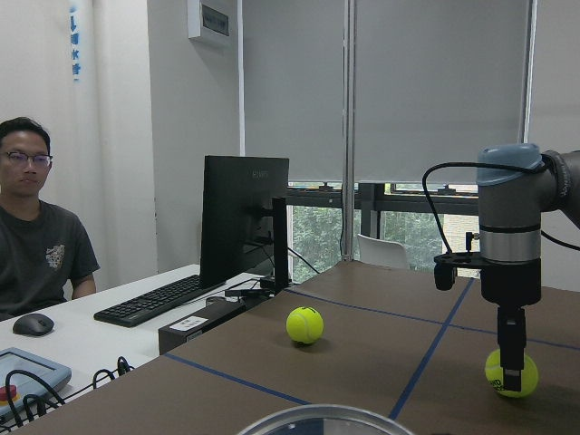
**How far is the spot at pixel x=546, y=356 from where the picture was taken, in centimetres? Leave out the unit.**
72.8

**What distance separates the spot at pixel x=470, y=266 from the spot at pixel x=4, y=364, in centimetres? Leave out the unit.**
88.6

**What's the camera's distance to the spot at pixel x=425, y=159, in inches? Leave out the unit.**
94.1

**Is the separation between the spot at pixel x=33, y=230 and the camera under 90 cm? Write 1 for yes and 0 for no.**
0

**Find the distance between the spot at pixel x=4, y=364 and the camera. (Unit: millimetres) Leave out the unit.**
836

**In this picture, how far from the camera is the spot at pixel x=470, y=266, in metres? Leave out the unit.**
0.557

